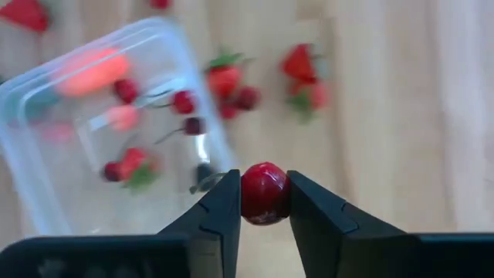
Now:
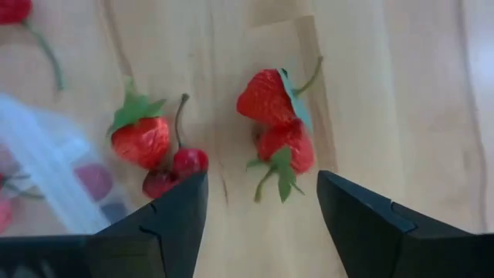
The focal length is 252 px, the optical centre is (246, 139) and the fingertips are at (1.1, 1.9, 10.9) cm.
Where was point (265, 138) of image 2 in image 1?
[297, 86]
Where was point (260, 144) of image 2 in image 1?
[293, 88]
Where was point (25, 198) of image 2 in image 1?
[148, 108]
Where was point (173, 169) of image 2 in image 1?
[241, 99]
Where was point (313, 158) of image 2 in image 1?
[326, 99]
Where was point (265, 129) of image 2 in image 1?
[298, 82]
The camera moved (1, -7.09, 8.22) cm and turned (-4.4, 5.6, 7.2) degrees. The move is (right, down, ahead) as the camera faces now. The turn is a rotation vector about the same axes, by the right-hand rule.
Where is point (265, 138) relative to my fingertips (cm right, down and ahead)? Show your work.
In image 1: (297, 86)
Lens distortion: small
Corrected for the turn = (297, 86) rotated by (4.4, -5.6, -7.2) degrees = (264, 62)
Disparity in y = 62 - 138 = -76 px
Pixels from centre = 62 - 139 = -77 px
Depth = (focal length * move down - pixels from centre * move ahead) / disparity = (252 * (-7.09) - (-77) * 8.22) / (-76) = (-1786.68 - (-632.94)) / (-76) = -1153.74 / (-76) = 15.2 cm
Right of the camera = (x - centre x) * depth / focal length = (265 - 246) * 15.2 / 252 = 1.1 cm
Down from the camera = (y - centre y) * depth / focal length = (138 - 139) * 15.2 / 252 = -0.1 cm
From the fingertips = (right, down, depth) - fingertips = (1.1, -0.1, 15.2) - (1.1, 1.9, 10.9) = (0.0, -2.0, 4.3) cm
Between the fingers? no
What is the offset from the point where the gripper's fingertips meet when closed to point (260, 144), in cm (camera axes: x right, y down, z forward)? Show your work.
In image 1: (293, 88)
Lens distortion: small
Corrected for the turn = (293, 88) rotated by (4.4, -5.6, -7.2) degrees = (261, 64)
Disparity in y = 64 - 144 = -80 px
Pixels from centre = 64 - 139 = -75 px
Depth = (focal length * move down - pixels from centre * move ahead) / disparity = (252 * (-7.09) - (-75) * 8.22) / (-80) = (-1786.68 - (-616.5)) / (-80) = -1170.18 / (-80) = 14.6 cm
Right of the camera = (x - centre x) * depth / focal length = (260 - 246) * 14.6 / 252 = 0.8 cm
Down from the camera = (y - centre y) * depth / focal length = (144 - 139) * 14.6 / 252 = 0.3 cm
From the fingertips = (right, down, depth) - fingertips = (0.8, 0.3, 14.6) - (1.1, 1.9, 10.9) = (-0.3, -1.6, 3.7) cm
Between the fingers? no
